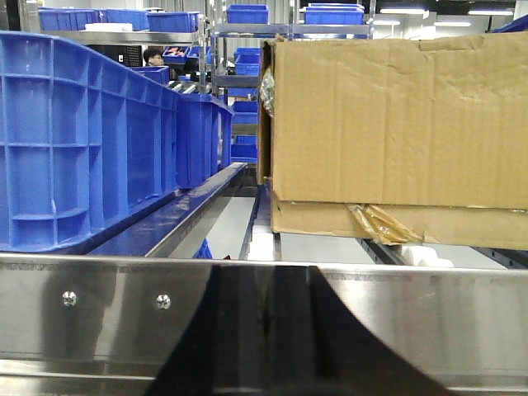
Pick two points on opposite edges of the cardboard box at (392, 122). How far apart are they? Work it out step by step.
Actual span ≈ 17.7 cm
Endpoints: (392, 40), (392, 228)
Span in the image = 228 - 40 = 188 px
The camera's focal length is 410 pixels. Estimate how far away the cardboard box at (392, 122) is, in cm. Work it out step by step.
Distance = focal length × actual span / span in the image = 410 × 17.7 / 188 = 38.6 cm
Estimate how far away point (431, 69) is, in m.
0.376
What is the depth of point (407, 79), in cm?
38.0
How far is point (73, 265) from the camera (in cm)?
26.0
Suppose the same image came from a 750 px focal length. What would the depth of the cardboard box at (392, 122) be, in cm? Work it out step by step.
Distance = focal length × actual span / span in the image = 750 × 17.7 / 188 = 70.6 cm
